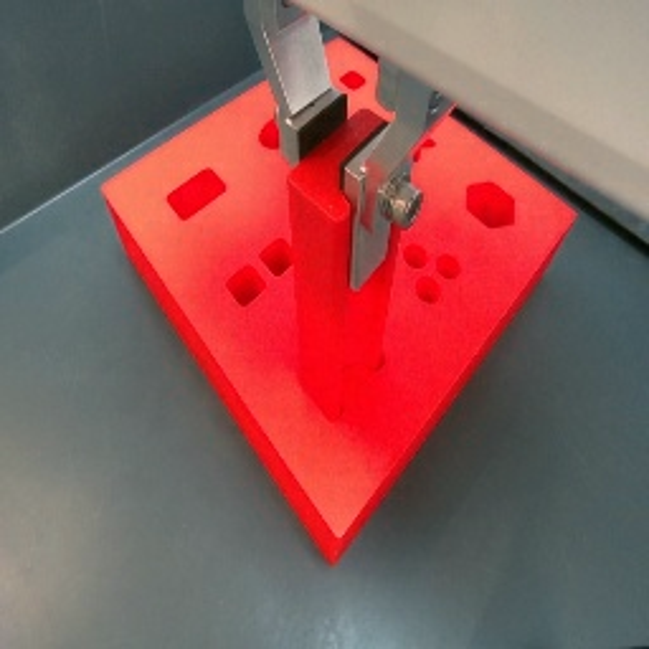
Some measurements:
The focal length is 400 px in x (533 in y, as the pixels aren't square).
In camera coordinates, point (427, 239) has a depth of 0.245 metres.
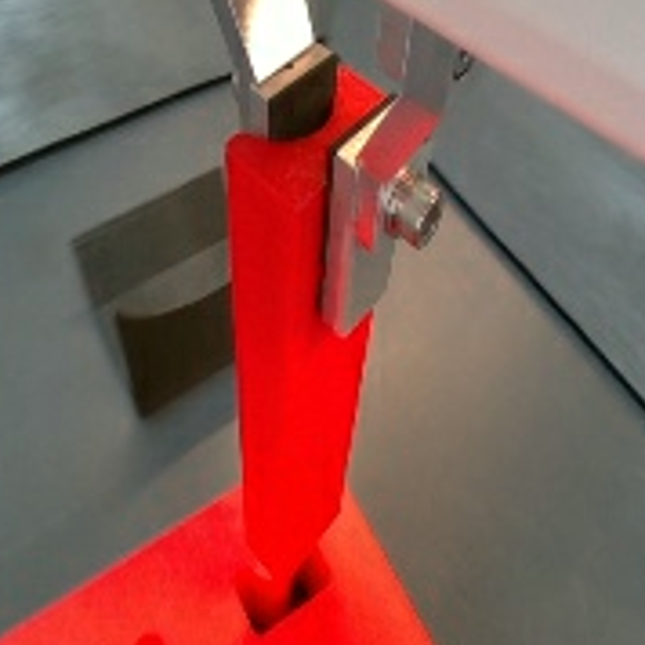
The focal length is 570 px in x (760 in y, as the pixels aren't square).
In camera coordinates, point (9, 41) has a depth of 0.451 metres.
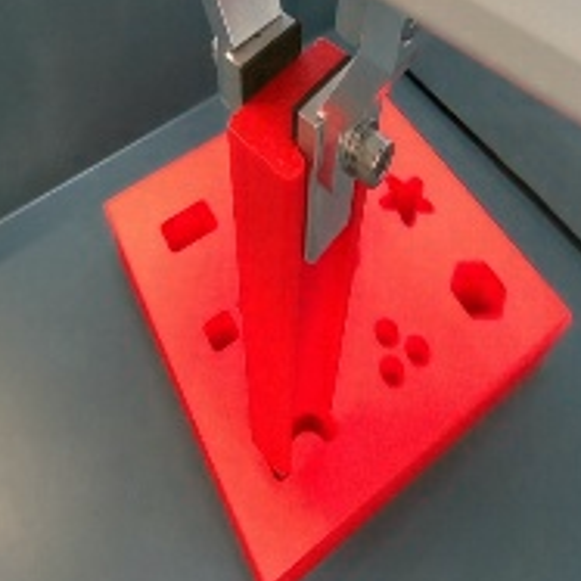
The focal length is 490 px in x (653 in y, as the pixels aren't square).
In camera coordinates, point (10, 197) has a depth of 0.396 metres.
